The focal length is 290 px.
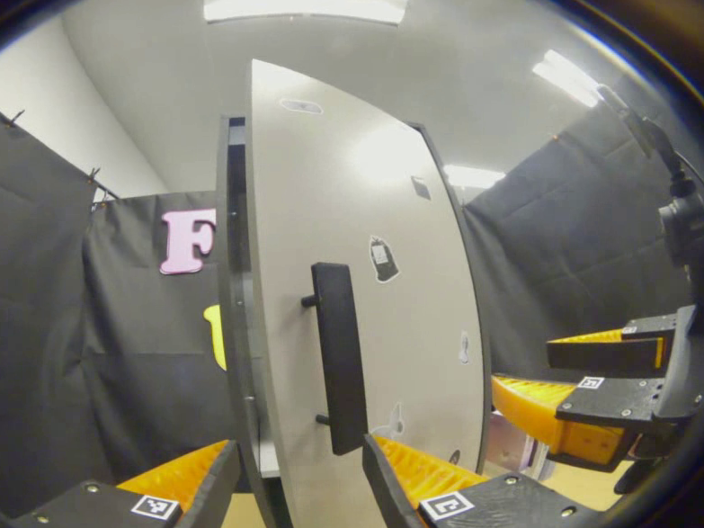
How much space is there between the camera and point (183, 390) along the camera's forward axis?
0.762 meters

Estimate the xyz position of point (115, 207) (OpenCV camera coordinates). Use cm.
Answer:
(-108.6, -34.9, 99.7)

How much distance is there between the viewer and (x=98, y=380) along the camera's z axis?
0.629 m

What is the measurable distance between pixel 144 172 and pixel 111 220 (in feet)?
4.426

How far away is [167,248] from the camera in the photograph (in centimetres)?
102.6

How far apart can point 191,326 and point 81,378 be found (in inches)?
19.89

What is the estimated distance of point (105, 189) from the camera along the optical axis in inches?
42.91

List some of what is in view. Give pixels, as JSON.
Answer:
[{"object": "cabinet door", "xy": [368, 322]}, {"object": "black handle", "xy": [339, 358]}]

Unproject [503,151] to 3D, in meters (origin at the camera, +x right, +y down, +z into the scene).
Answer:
(1.683, -1.379, 2.567)

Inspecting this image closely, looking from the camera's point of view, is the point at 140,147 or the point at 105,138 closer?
the point at 105,138

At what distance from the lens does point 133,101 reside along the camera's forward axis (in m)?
1.427

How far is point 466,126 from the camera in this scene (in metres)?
2.272

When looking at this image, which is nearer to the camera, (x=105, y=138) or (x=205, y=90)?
(x=105, y=138)

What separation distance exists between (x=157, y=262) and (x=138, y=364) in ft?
1.586

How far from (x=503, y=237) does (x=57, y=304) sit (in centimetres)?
188.1

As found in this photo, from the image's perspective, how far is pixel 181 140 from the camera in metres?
2.047

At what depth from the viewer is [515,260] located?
1.168 meters

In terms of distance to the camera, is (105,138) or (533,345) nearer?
(533,345)
